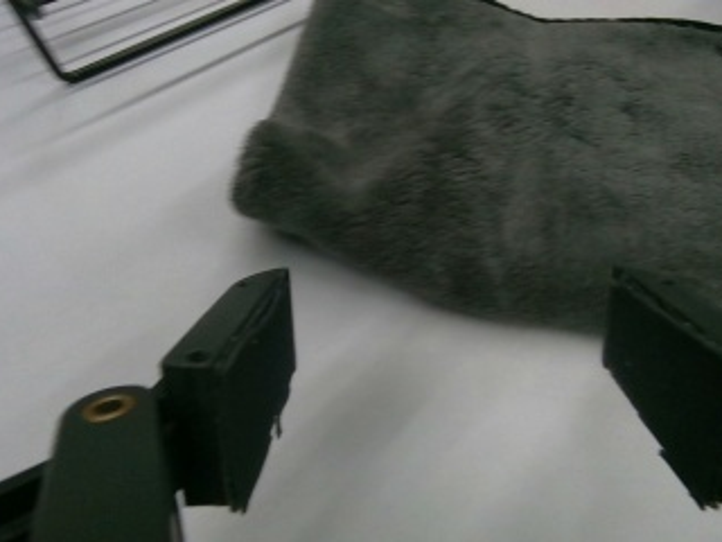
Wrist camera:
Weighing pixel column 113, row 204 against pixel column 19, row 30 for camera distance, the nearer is pixel column 113, row 204.
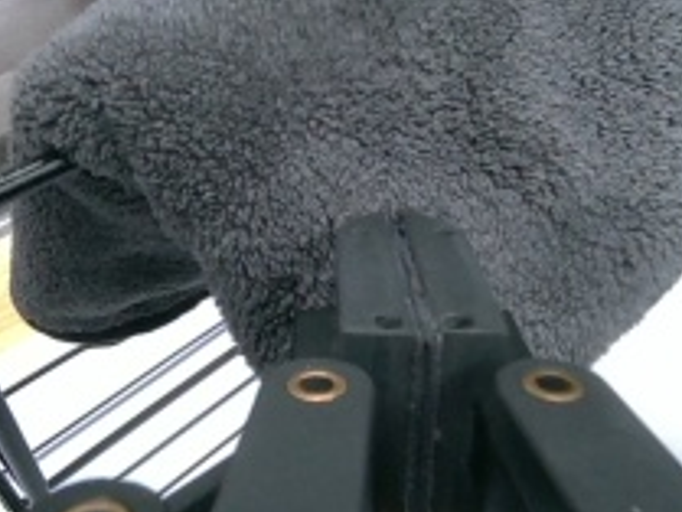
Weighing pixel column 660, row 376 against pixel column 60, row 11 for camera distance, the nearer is pixel column 660, row 376.
